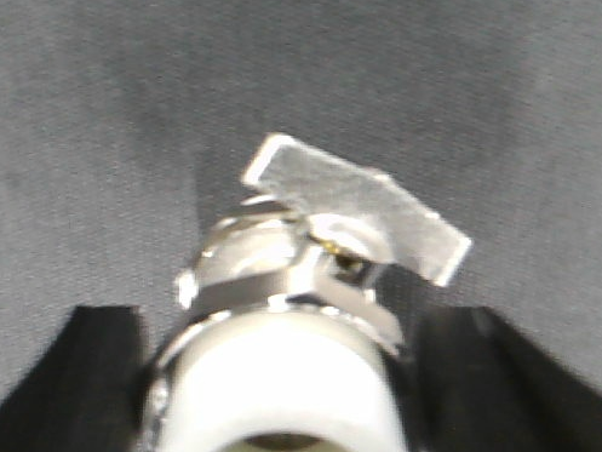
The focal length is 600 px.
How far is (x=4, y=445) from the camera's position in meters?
0.08

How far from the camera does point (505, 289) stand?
174mm

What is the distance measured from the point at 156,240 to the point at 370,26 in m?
0.08

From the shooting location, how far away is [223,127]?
0.522 ft

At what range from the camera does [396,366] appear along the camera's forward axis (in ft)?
0.33

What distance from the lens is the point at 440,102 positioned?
0.16 m

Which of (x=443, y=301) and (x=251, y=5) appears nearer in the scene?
(x=251, y=5)

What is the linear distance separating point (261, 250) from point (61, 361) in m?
0.04

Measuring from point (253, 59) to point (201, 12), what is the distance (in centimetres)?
1.8

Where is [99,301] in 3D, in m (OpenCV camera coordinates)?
(-0.059, 0.022, 0.175)

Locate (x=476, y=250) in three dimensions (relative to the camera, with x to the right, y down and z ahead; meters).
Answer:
(0.049, 0.007, 0.170)

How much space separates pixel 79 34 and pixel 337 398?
11.7 centimetres

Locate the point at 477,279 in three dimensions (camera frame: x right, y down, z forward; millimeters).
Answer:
(50, 15, 173)

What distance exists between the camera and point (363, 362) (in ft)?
0.31

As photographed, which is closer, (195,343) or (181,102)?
(195,343)

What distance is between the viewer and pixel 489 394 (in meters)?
0.09

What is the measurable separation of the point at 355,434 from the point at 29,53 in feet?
0.42

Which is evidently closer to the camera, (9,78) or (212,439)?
(212,439)

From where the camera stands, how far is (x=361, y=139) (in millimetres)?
160

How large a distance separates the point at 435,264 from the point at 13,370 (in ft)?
0.44

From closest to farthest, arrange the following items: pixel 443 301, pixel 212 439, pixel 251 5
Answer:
1. pixel 212 439
2. pixel 251 5
3. pixel 443 301

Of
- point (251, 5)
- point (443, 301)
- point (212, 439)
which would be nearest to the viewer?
point (212, 439)

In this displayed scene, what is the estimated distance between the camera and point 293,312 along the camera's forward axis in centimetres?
9.7
